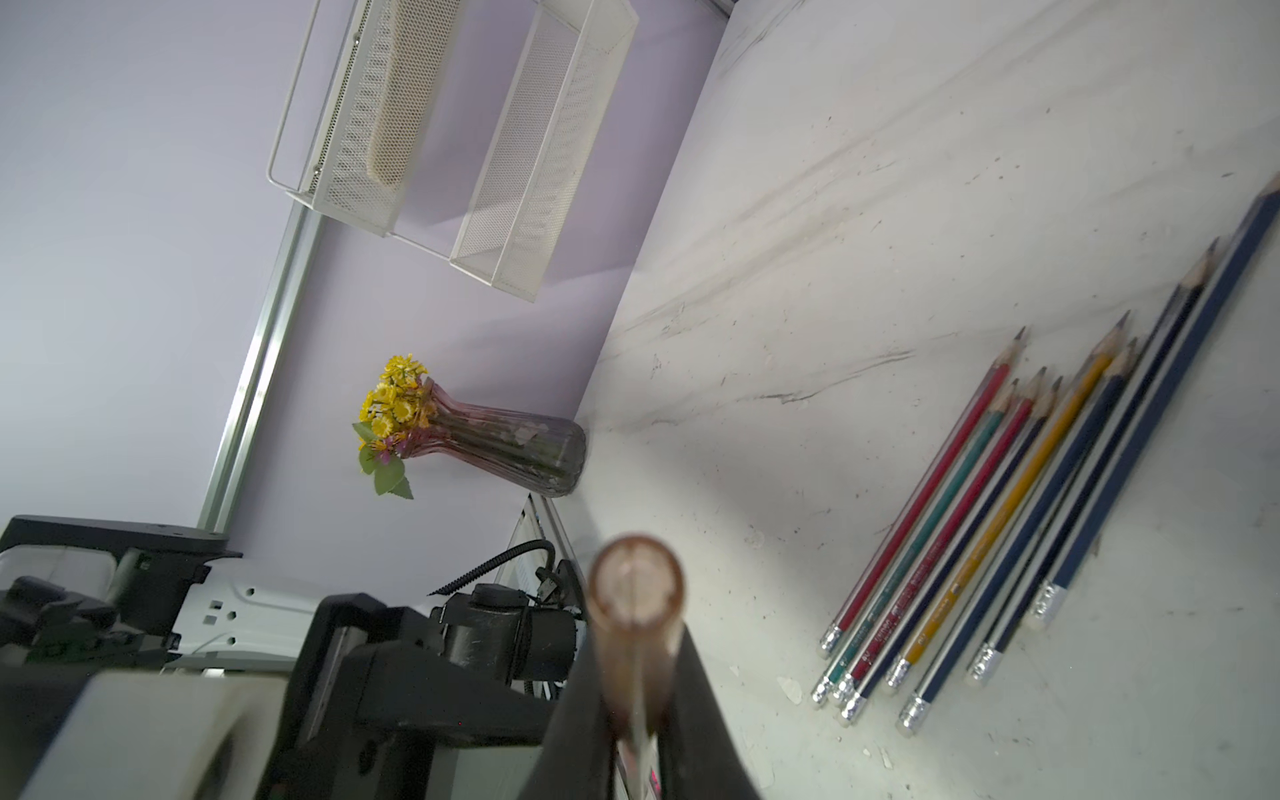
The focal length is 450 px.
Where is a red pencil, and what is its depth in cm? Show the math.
Pixel: (1002, 365)
Edges: (823, 654), (1025, 328)
Span in the image = sqrt((1025 - 823)^2 + (654 - 328)^2) = 384 px
Actual span: about 18.8 cm
Distance from the camera = focal length * actual span / span in the image = 450 * 18.8 / 384 = 22.0 cm
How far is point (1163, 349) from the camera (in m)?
0.172
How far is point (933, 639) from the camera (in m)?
0.213
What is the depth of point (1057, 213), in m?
0.218
